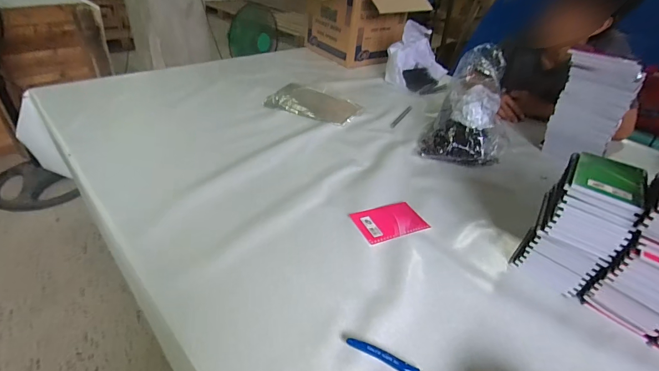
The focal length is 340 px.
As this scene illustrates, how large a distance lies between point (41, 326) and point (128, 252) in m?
1.127

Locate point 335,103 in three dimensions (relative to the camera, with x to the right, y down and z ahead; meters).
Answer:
(0.019, -0.245, 1.033)

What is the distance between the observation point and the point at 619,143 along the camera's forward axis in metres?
1.038

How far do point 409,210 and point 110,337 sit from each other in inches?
48.17

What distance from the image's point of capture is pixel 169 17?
1.587 m

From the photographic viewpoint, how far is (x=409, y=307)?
0.492 metres

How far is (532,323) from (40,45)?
2.620 metres

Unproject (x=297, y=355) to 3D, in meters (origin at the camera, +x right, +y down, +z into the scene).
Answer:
(-0.039, 0.207, 0.419)

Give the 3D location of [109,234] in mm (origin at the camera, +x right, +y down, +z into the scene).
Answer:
(-363, 80, 569)

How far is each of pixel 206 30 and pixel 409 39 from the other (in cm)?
105.2

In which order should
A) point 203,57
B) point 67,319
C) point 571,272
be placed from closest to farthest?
1. point 571,272
2. point 67,319
3. point 203,57

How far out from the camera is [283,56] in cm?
139.1

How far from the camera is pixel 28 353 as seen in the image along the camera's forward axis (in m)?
1.185

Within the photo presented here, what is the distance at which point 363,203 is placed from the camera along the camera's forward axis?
2.182 feet

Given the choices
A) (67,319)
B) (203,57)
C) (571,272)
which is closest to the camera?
(571,272)

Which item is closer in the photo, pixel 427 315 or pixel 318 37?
pixel 427 315

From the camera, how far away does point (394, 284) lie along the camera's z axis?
0.520 meters

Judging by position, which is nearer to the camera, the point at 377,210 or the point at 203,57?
the point at 377,210

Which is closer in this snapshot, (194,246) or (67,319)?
(194,246)

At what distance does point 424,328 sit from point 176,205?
463mm

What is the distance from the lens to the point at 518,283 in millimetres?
550

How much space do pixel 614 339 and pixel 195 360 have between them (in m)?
0.561

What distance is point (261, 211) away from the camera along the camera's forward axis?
63.9 centimetres
